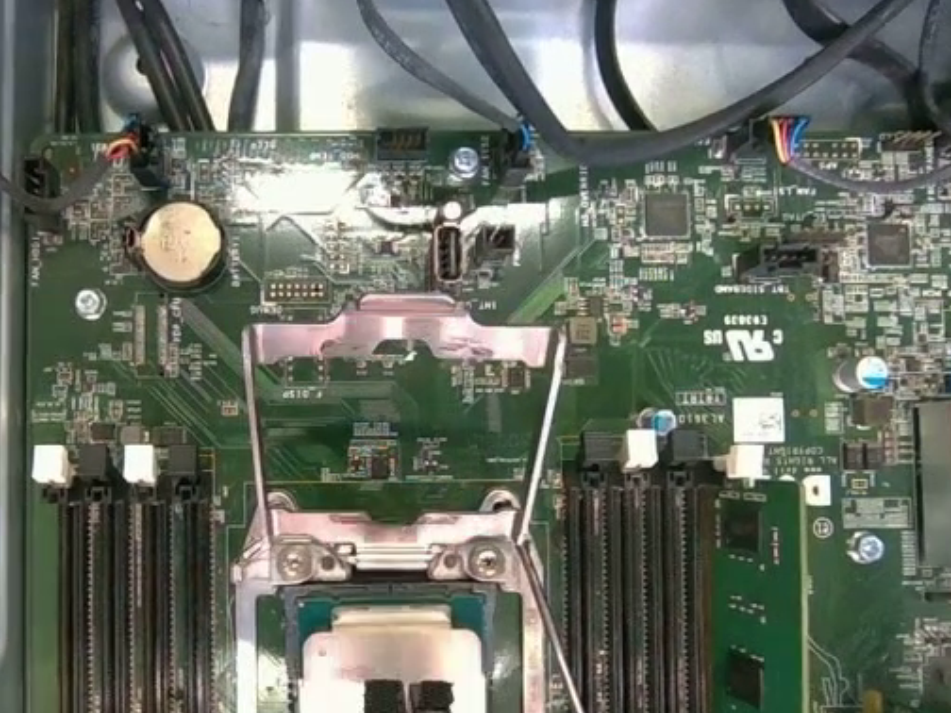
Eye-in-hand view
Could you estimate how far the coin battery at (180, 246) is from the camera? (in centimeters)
18.2 cm

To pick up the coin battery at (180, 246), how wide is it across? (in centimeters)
2.3 cm

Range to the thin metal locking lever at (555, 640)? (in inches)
7.2 in

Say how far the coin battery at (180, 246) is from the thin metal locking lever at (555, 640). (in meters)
0.133 m

